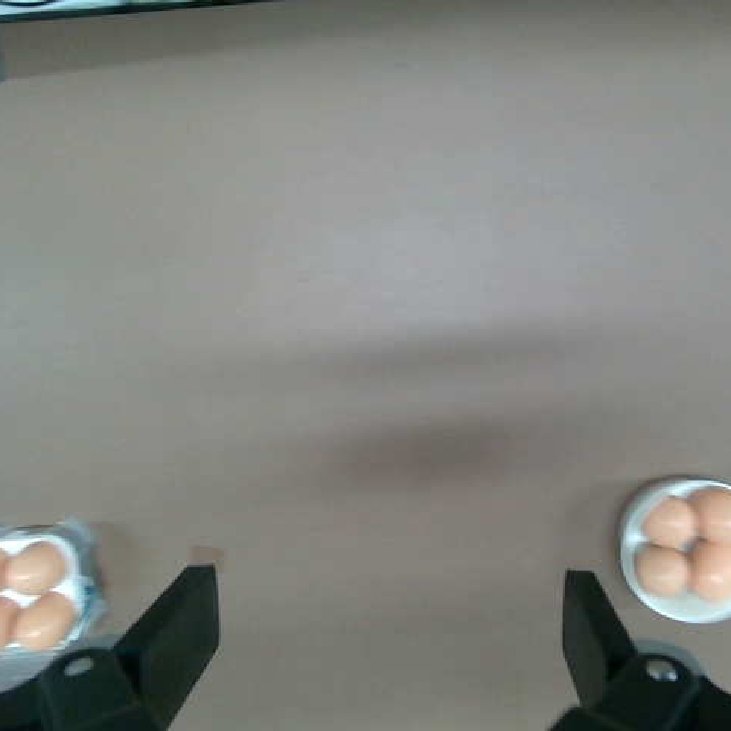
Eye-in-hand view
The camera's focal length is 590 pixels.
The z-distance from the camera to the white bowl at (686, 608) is 48.6 cm.
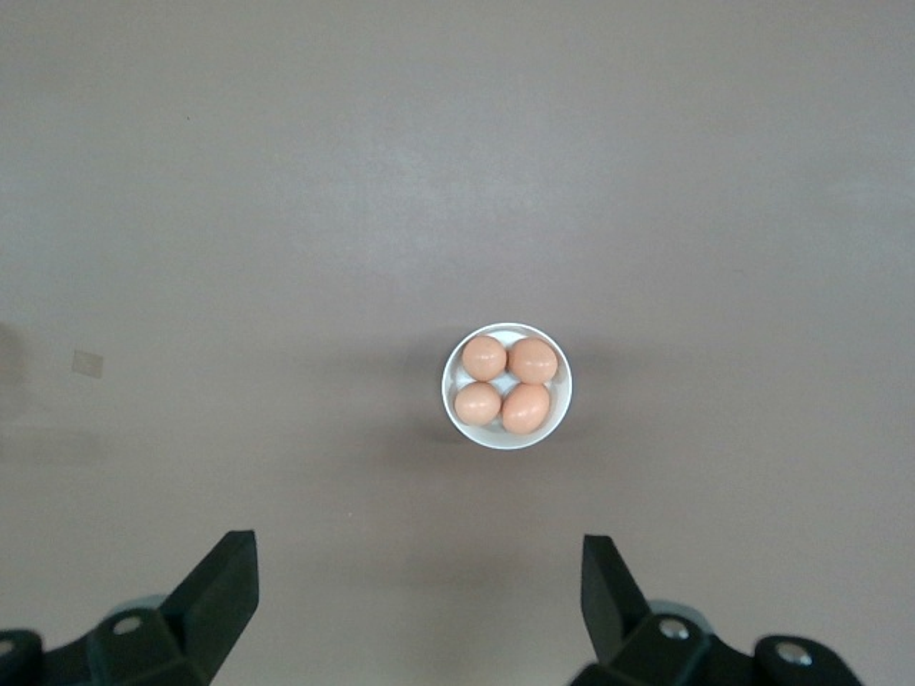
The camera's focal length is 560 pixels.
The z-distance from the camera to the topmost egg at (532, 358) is 50.5 cm.
